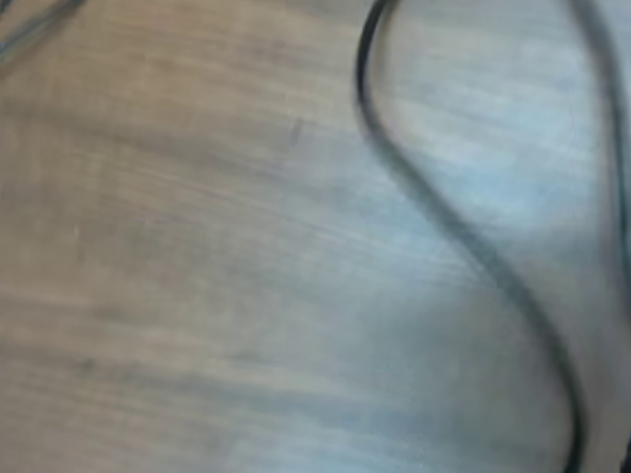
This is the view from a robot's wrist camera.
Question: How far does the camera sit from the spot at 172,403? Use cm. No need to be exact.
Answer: 35 centimeters

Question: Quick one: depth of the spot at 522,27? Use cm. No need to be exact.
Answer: 30 centimeters

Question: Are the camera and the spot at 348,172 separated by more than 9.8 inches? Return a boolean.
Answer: true

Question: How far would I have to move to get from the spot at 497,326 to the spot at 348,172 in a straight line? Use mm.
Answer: 92 millimeters

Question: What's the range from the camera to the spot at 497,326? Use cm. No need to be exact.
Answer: 31 centimeters

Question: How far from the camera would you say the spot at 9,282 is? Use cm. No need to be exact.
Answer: 37 centimeters

